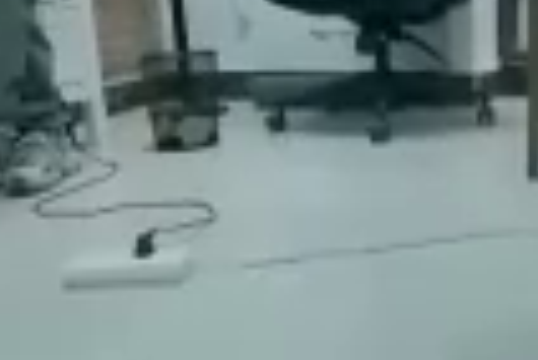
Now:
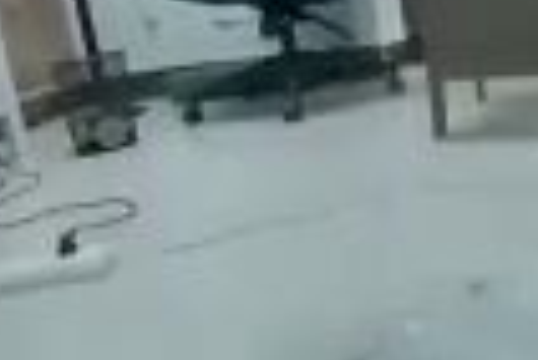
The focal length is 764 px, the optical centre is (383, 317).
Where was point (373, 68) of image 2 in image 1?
[464, 96]
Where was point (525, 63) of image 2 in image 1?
out of view
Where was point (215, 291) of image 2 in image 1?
[296, 315]
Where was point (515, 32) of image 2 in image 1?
out of view
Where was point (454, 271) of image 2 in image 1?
out of view
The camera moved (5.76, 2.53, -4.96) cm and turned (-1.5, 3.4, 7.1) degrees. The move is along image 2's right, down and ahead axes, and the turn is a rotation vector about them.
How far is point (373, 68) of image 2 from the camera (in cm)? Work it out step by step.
Match in image 1: (464, 96)
Lens distortion: too large to triangulate
Depth by eye: about 261.4 cm
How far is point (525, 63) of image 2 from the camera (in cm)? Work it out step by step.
Match in image 1: out of view, so can't triangulate
Depth by eye: about 155.2 cm
